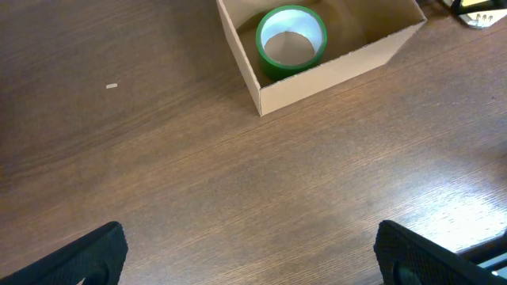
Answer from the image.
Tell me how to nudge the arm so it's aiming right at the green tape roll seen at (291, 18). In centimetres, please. Right 4.9 centimeters, up 7.1 centimeters.
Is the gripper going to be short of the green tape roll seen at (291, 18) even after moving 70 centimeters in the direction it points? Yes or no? No.
